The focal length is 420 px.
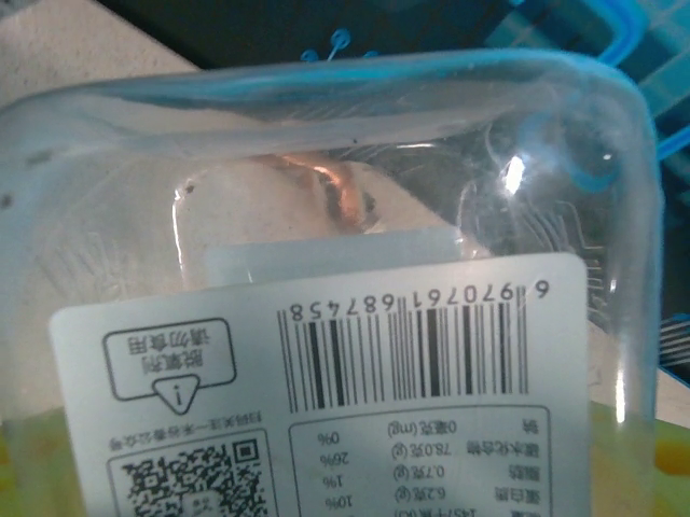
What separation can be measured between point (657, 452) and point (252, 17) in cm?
47.8

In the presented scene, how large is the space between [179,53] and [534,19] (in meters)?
0.375

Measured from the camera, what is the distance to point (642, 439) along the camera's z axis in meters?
0.068

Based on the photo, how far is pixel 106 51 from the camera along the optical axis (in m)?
0.433

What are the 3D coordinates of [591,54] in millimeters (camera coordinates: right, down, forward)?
(219, -181, 369)

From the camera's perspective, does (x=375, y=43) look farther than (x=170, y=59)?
No

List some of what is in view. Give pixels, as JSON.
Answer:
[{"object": "clear bottle", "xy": [345, 215]}, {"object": "white barcode label", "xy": [322, 388]}]

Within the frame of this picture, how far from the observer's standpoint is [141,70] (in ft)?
1.456

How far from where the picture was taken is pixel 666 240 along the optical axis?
49.8cm

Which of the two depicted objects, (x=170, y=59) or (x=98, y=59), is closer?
(x=98, y=59)

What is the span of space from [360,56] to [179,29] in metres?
0.209

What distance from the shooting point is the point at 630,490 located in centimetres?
6.4

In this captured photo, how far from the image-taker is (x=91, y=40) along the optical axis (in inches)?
16.89

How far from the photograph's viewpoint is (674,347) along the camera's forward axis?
2.117 feet

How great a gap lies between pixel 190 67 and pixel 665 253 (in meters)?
0.612

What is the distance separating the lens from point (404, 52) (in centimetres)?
41.3

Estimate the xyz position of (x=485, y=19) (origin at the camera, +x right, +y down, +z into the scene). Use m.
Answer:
(0.125, -0.212, 0.370)
